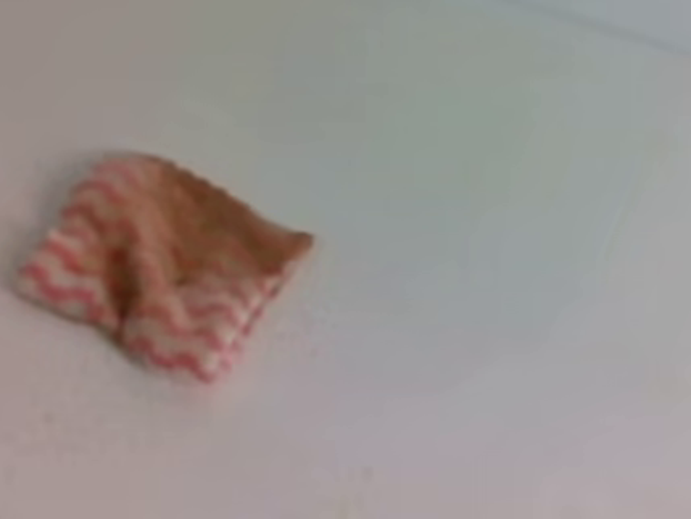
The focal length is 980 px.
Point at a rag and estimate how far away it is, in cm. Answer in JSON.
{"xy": [161, 261], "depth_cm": 44.3}
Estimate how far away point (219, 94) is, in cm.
54.6
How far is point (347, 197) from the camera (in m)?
0.523
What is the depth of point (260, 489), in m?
0.410
